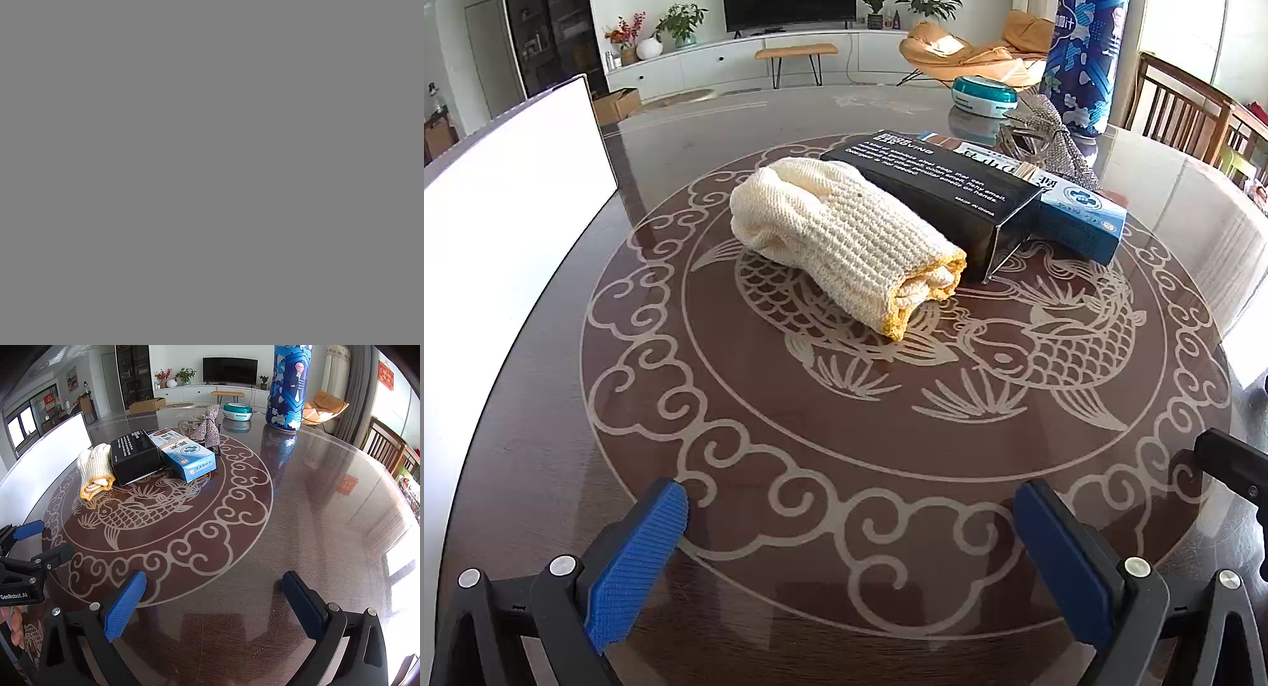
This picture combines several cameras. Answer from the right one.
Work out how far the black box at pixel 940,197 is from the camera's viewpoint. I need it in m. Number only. 0.159
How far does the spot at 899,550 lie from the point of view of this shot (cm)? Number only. 10.2
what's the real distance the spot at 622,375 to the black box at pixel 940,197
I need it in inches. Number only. 6.0
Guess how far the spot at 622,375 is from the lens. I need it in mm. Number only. 143
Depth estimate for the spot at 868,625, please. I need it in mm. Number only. 88
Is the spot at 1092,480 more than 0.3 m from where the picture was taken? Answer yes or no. No.
